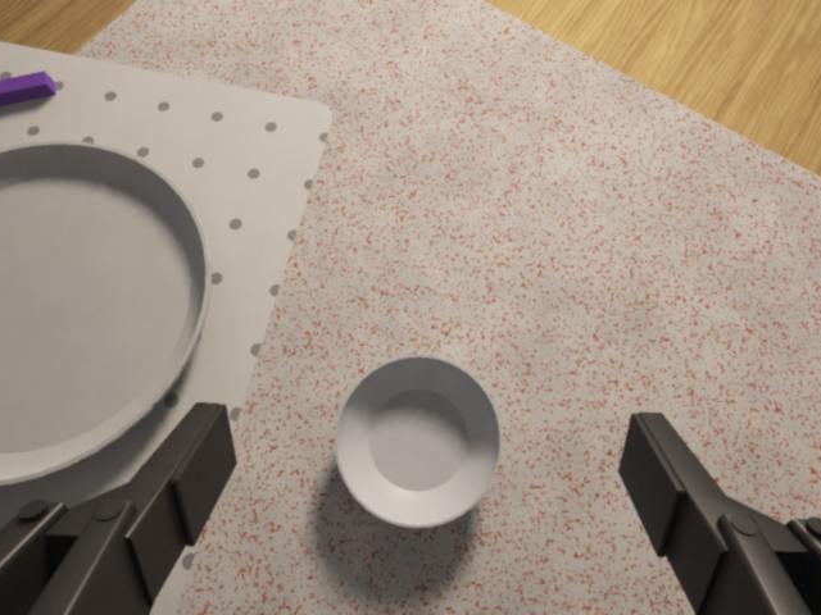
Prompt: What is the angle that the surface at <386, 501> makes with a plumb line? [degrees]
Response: 43 degrees

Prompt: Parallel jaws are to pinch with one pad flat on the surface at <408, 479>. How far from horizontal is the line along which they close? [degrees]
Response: 90 degrees

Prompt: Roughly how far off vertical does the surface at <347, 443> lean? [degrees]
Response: 36 degrees

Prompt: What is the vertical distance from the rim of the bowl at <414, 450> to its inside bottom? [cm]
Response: 2.1 centimetres

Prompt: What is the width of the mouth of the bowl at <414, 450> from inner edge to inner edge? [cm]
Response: 9.7 centimetres

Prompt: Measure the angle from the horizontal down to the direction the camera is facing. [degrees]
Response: 72 degrees

